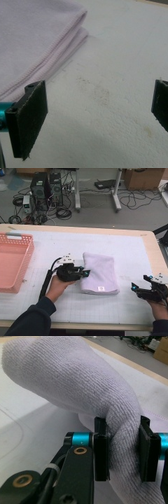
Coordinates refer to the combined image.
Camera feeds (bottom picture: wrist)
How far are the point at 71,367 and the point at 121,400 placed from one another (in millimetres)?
37

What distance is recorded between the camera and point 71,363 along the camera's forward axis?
96mm

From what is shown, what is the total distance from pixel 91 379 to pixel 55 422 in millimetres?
121

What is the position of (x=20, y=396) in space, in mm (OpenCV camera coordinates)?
(-88, -33, 226)

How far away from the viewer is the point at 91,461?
6.3 cm

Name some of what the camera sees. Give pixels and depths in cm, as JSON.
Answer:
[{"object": "towel", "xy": [61, 381], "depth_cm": 9.8}]

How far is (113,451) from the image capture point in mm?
86

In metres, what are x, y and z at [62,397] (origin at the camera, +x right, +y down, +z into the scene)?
(-0.014, -0.015, 0.104)

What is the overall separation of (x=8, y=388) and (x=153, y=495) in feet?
0.752

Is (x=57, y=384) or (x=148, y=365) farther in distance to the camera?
(x=148, y=365)

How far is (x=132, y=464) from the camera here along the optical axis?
8.3cm

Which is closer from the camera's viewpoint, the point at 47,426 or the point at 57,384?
the point at 57,384

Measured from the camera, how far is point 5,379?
0.248 m

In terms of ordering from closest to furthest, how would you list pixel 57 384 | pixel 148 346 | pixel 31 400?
pixel 57 384 < pixel 31 400 < pixel 148 346

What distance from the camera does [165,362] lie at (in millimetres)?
2661

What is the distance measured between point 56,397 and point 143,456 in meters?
0.068

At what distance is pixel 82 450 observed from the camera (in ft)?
0.237

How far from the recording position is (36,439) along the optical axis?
0.179 metres
